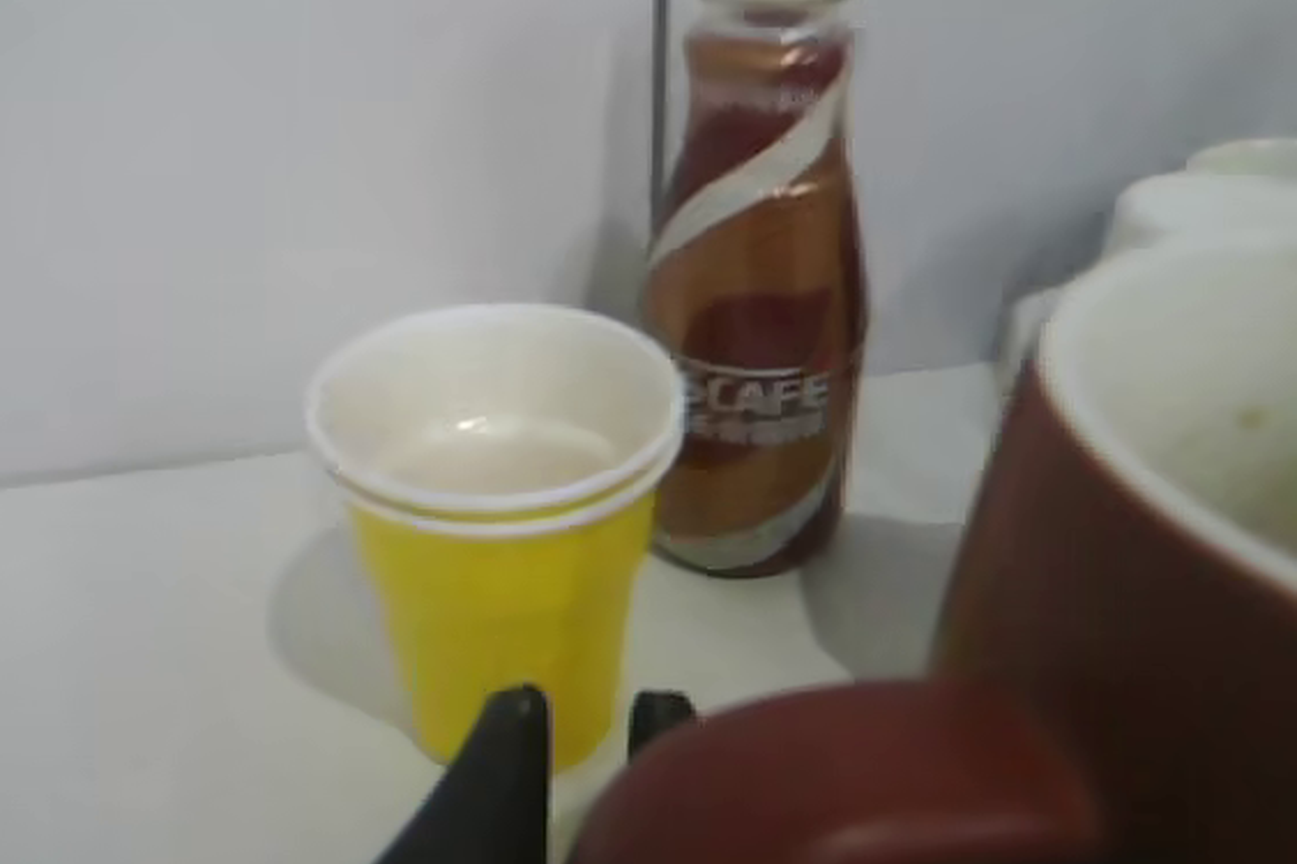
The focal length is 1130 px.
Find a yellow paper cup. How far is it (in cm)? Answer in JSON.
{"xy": [496, 533], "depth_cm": 19.6}
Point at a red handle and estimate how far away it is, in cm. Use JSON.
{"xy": [837, 796], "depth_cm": 6.9}
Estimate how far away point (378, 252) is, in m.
0.328
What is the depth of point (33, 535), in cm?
32.2
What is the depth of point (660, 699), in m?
0.116
